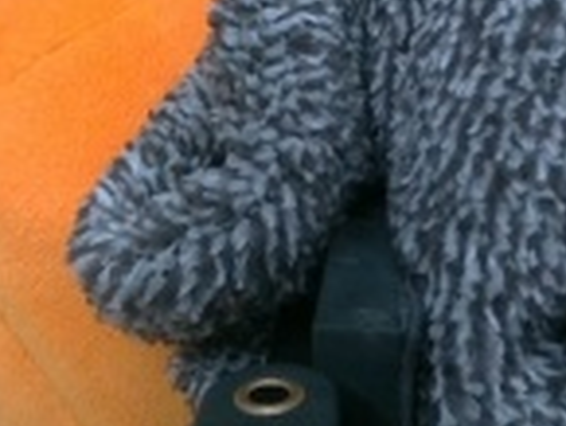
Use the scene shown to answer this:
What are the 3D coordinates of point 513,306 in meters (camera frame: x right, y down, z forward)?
(0.021, 0.009, 0.077)

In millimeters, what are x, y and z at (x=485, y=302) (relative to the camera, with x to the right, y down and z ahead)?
(19, 8, 77)

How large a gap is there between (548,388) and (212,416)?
30 mm

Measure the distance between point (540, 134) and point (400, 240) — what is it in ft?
0.057

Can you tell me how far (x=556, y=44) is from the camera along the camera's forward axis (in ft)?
0.253

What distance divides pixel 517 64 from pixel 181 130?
1.37 inches

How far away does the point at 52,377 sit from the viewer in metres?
0.100

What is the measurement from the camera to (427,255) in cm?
8.0

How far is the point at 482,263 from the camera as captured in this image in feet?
0.255

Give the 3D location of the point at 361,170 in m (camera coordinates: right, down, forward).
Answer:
(0.008, -0.005, 0.089)

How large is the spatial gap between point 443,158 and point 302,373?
25 millimetres

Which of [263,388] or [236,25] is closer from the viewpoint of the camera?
[263,388]

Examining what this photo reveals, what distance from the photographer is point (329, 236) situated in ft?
0.289

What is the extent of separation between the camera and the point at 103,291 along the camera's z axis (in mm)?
86

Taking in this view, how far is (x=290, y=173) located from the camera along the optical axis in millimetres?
85

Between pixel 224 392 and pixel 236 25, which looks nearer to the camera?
pixel 224 392

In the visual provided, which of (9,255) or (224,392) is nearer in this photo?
(224,392)

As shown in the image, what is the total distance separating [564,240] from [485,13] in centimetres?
2.3

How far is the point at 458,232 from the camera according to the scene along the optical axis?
0.259 feet

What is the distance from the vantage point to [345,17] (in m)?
0.090
